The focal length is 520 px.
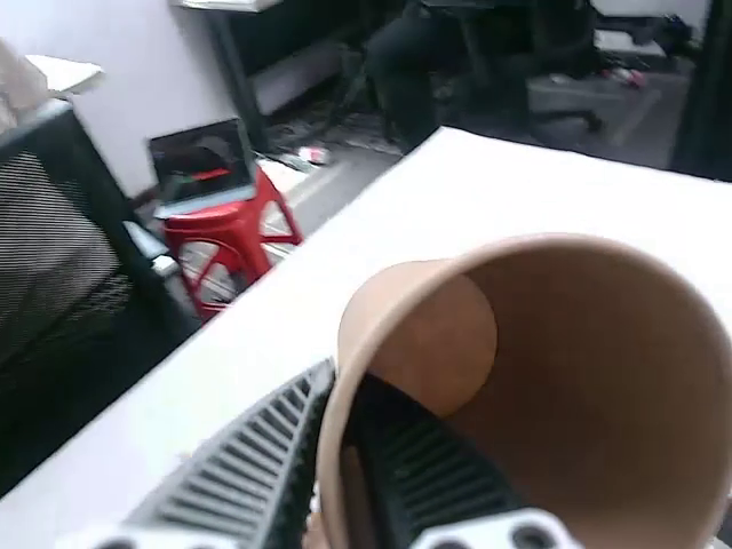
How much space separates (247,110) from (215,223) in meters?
1.187

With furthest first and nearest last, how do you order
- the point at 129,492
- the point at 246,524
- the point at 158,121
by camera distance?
the point at 158,121 → the point at 129,492 → the point at 246,524

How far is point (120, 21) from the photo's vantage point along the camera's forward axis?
1758 millimetres

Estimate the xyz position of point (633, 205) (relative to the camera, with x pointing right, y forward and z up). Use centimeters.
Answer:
(27.1, 51.2, 6.3)

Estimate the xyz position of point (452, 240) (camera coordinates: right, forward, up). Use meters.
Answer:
(0.096, 0.518, 0.029)

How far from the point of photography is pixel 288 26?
205.4 cm

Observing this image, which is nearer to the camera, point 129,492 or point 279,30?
point 129,492

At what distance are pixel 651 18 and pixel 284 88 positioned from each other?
1.450 meters

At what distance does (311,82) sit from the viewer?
7.543ft

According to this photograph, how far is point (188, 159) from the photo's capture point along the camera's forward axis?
1.117 m

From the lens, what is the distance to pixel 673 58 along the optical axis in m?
1.965

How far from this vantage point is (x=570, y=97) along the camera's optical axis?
1919mm

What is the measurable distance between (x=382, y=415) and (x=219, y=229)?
0.986 metres

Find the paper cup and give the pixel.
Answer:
(573, 376)

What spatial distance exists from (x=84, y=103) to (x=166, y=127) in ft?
1.007

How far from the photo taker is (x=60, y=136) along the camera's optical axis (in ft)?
2.053

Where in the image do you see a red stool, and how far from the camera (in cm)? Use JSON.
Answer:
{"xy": [233, 239], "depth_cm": 105.1}

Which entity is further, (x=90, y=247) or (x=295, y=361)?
(x=90, y=247)

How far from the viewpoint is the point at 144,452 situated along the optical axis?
1.393 feet
